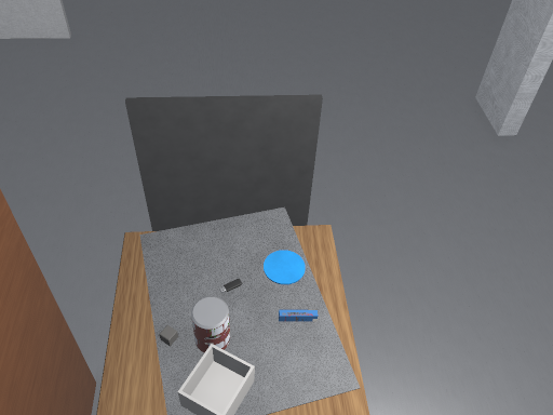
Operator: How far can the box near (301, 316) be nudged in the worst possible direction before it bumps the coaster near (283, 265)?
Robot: About 0.082m
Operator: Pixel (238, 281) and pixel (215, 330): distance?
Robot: About 0.203m
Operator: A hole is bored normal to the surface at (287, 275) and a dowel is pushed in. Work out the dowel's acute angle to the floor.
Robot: About 90 degrees
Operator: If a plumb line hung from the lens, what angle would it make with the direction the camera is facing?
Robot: About 43 degrees
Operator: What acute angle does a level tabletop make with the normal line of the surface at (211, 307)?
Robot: About 90 degrees
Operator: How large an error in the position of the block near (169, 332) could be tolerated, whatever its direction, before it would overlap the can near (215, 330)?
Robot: About 0.035m
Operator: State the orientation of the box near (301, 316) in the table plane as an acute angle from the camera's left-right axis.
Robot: About 1 degree
